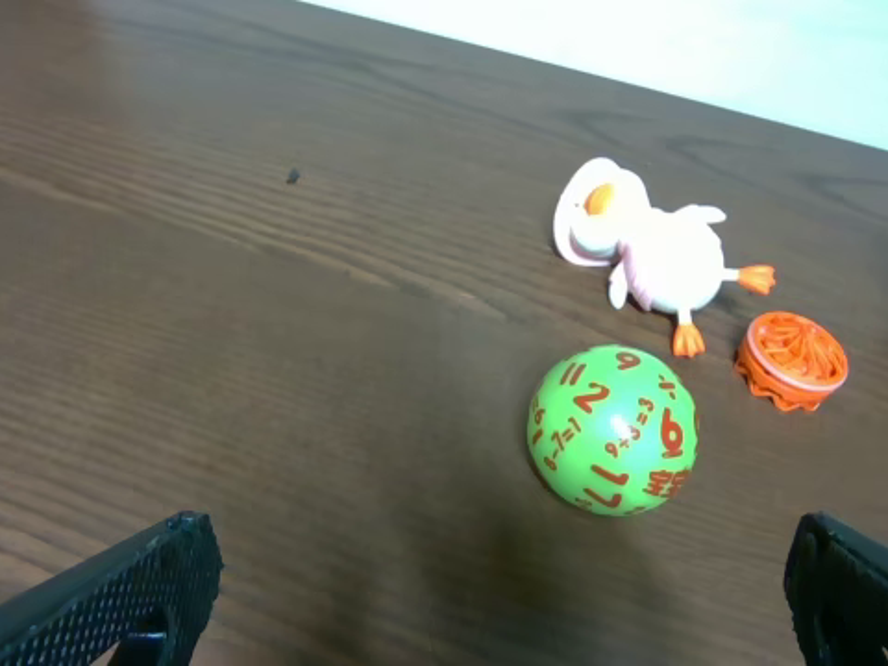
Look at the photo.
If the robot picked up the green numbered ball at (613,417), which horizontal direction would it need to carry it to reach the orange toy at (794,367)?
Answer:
right
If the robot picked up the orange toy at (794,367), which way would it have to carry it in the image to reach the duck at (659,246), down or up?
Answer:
up
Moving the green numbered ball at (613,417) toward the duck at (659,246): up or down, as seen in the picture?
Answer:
up
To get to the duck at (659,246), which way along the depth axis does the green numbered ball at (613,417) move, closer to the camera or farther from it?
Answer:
farther
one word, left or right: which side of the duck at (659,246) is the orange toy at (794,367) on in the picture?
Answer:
right
